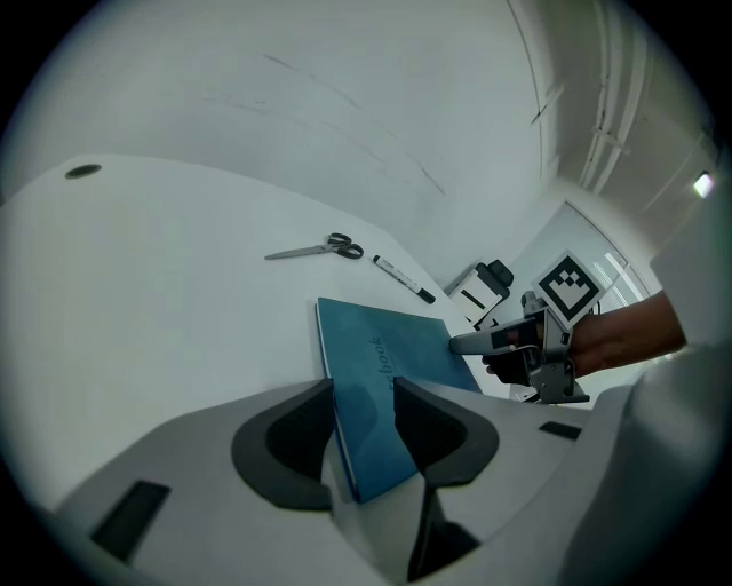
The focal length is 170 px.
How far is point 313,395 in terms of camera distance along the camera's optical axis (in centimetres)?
8.4

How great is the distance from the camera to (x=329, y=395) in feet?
0.324

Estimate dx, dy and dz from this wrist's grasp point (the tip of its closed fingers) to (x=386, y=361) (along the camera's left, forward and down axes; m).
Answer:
(-0.011, 0.035, 0.006)

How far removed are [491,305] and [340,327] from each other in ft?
3.686

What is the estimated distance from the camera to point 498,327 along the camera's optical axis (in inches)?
6.88

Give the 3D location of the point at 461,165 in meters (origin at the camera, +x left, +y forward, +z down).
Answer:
(-0.529, 0.746, -0.698)

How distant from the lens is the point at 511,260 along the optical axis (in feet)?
5.627

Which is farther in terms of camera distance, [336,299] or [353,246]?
[353,246]

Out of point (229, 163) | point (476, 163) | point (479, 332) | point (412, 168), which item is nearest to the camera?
point (479, 332)

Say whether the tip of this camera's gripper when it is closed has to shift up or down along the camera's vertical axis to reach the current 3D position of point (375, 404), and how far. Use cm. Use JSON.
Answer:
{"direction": "down", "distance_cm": 3.3}

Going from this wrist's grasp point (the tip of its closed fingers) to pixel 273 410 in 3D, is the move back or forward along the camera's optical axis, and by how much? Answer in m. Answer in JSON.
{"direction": "back", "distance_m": 0.048}

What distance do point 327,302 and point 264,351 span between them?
0.232ft

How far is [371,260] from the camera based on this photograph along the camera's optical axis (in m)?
0.325

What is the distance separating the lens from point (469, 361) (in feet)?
0.854

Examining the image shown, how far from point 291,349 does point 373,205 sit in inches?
30.08

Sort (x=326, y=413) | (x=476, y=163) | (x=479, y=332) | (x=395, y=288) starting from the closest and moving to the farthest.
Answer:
(x=326, y=413), (x=479, y=332), (x=395, y=288), (x=476, y=163)

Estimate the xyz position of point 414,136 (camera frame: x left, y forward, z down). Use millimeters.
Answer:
(-206, 554, -643)

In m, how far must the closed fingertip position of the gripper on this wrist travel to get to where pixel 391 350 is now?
0.046

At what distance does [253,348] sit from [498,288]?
2.195 metres

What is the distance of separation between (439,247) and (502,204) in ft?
2.558

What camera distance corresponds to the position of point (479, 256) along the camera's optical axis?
1.769 m

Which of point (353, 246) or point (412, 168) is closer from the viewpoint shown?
point (353, 246)

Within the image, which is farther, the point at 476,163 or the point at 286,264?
the point at 476,163

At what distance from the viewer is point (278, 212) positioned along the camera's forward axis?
259 millimetres

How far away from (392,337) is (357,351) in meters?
0.041

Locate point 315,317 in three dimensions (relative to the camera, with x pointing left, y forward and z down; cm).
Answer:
(4.5, 15.4, 2.3)

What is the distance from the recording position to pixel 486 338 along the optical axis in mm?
178
